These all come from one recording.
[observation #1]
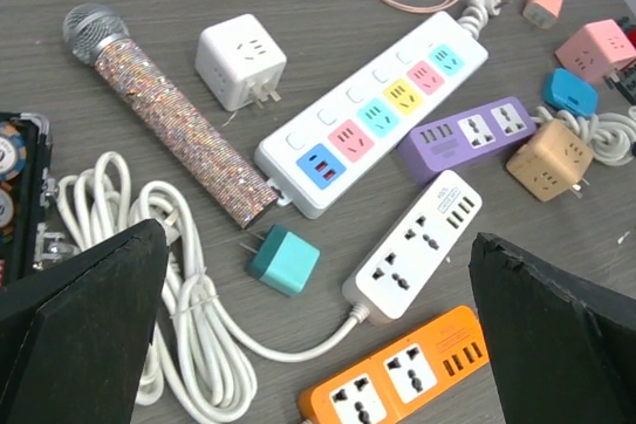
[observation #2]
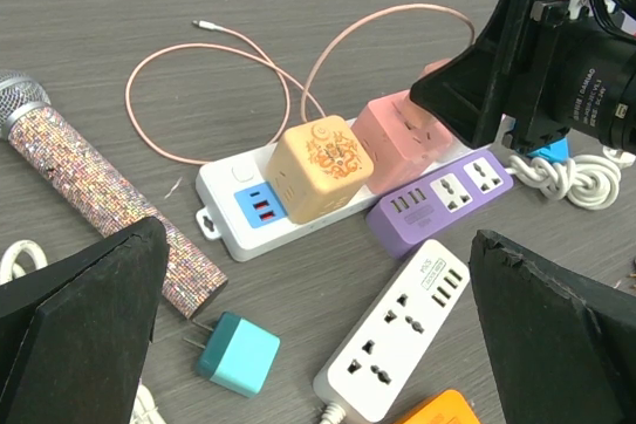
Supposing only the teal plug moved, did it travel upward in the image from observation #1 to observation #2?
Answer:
no
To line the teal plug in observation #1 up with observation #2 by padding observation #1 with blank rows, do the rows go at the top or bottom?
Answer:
top
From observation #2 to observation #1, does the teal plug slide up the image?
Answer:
yes
